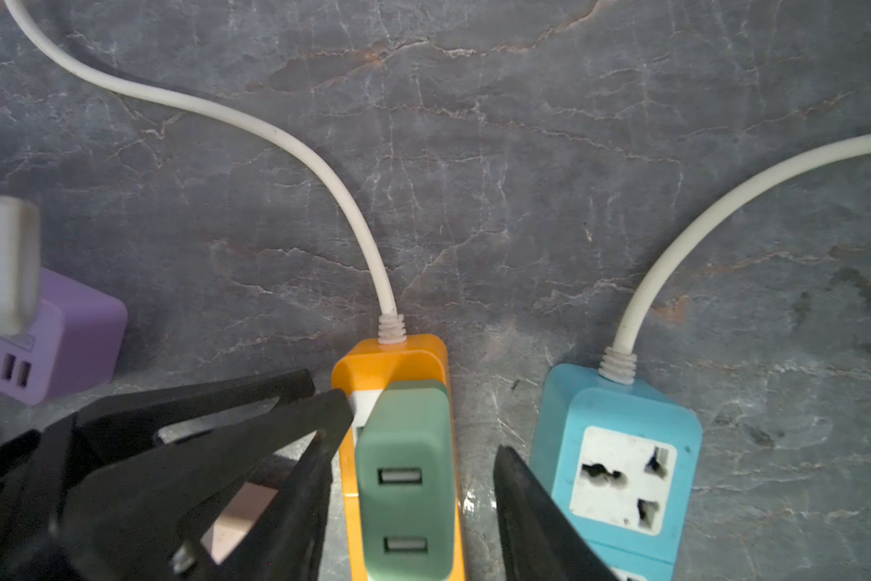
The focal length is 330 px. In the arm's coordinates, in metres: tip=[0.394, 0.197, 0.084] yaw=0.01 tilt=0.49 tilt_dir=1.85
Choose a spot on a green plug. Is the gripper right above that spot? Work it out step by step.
Green plug: pixel (404, 456)
Spot straight below the gripper: (407, 466)
Gap right in the image: about 0.000 m
Gap up in the image: about 0.005 m
Image right, in the arm's axes = (cos(yaw), sin(yaw)) = (cos(0.01), sin(0.01)) = (1.000, 0.010)
Image up, in the arm's axes = (-sin(yaw), cos(yaw)) = (-0.010, 1.000)
Move = gap right * image right + gap up * image up = 0.000 * (1.000, 0.010) + 0.005 * (-0.010, 1.000) = (0.000, 0.005) m
Goal = tip + move = (0.394, 0.197) + (0.000, 0.005) = (0.394, 0.202) m
Distance to move = sqrt(0.000^2 + 0.005^2) = 0.005 m
Lined up (within 0.02 m)? 0.005 < 0.02, so yes
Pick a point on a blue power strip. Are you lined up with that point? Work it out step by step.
Blue power strip: pixel (605, 422)
Spot straight below the gripper: (407, 466)
Gap right in the image: about 0.070 m
Gap up in the image: about -0.002 m
Image right, in the arm's axes = (cos(yaw), sin(yaw)) = (cos(0.01), sin(0.01)) = (1.000, 0.010)
Image up, in the arm's axes = (-sin(yaw), cos(yaw)) = (-0.010, 1.000)
Move = gap right * image right + gap up * image up = 0.070 * (1.000, 0.010) + (-0.002) * (-0.010, 1.000) = (0.070, -0.001) m
Goal = tip + move = (0.394, 0.197) + (0.070, -0.001) = (0.464, 0.196) m
Distance to move = sqrt(0.070^2 + (-0.001)^2) = 0.070 m
Lined up (within 0.02 m)? 0.070 >= 0.02, so no
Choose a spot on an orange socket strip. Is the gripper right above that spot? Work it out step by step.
Orange socket strip: pixel (375, 364)
Spot straight below the gripper: (407, 466)
Gap right in the image: about -0.019 m
Gap up in the image: about 0.017 m
Image right, in the arm's axes = (cos(yaw), sin(yaw)) = (cos(0.01), sin(0.01)) = (1.000, 0.010)
Image up, in the arm's axes = (-sin(yaw), cos(yaw)) = (-0.010, 1.000)
Move = gap right * image right + gap up * image up = -0.019 * (1.000, 0.010) + 0.017 * (-0.010, 1.000) = (-0.019, 0.017) m
Goal = tip + move = (0.394, 0.197) + (-0.019, 0.017) = (0.375, 0.214) m
Distance to move = sqrt((-0.019)^2 + 0.017^2) = 0.025 m
Lined up (within 0.02 m)? 0.025 >= 0.02, so no
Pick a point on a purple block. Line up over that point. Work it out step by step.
Purple block: pixel (56, 359)
Spot straight below the gripper: (407, 466)
Gap right in the image: about -0.177 m
Gap up in the image: about 0.016 m
Image right, in the arm's axes = (cos(yaw), sin(yaw)) = (cos(0.01), sin(0.01)) = (1.000, 0.010)
Image up, in the arm's axes = (-sin(yaw), cos(yaw)) = (-0.010, 1.000)
Move = gap right * image right + gap up * image up = -0.177 * (1.000, 0.010) + 0.016 * (-0.010, 1.000) = (-0.177, 0.014) m
Goal = tip + move = (0.394, 0.197) + (-0.177, 0.014) = (0.217, 0.211) m
Distance to move = sqrt((-0.177)^2 + 0.014^2) = 0.178 m
Lined up before the move (within 0.02 m)? 0.178 >= 0.02, so no
